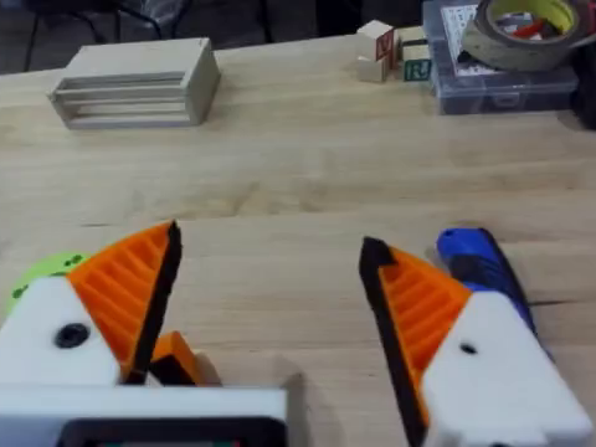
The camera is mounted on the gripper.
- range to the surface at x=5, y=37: 2815 millimeters
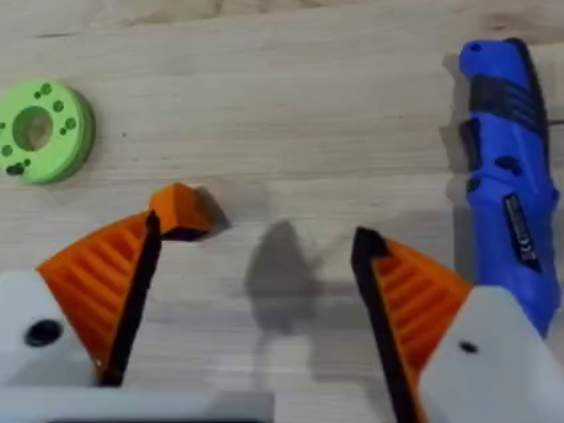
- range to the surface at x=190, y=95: 391 millimeters
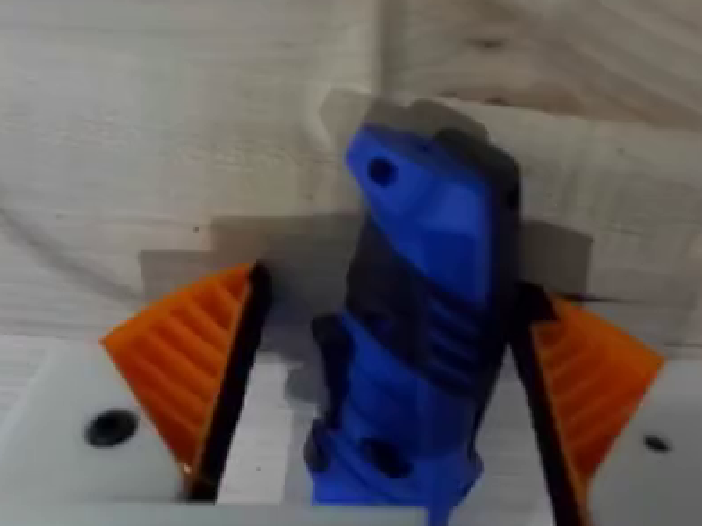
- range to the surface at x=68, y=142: 177 millimeters
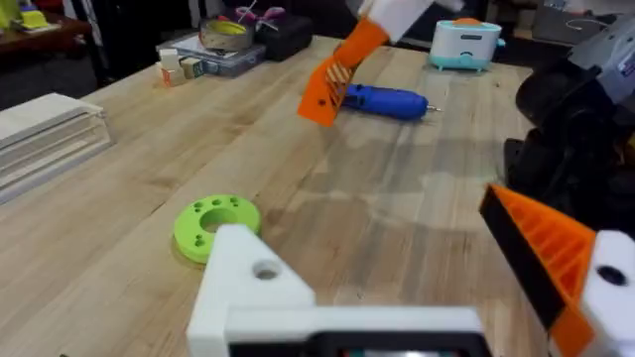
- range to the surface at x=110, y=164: 478 millimeters
